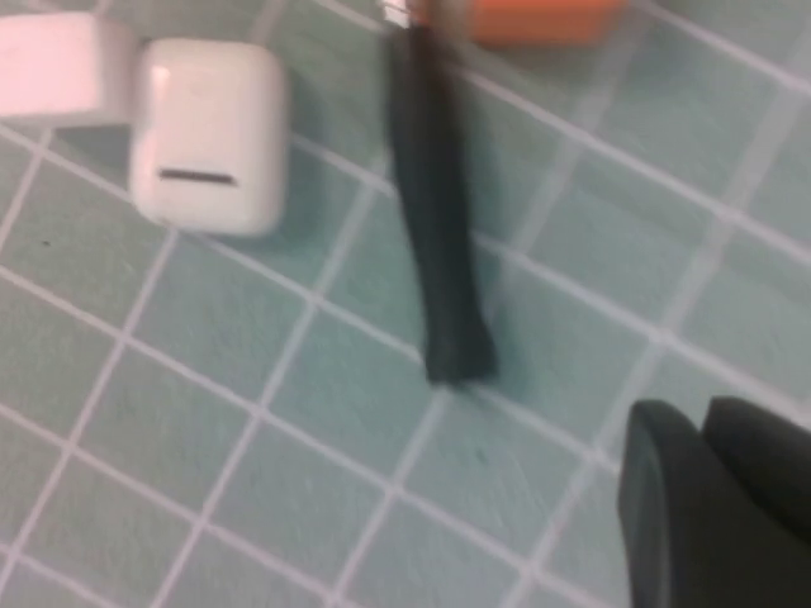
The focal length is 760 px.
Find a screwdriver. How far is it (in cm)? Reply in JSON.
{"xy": [437, 228], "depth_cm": 23.2}
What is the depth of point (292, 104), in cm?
24.6
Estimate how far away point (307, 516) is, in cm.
25.1
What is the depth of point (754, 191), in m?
0.23
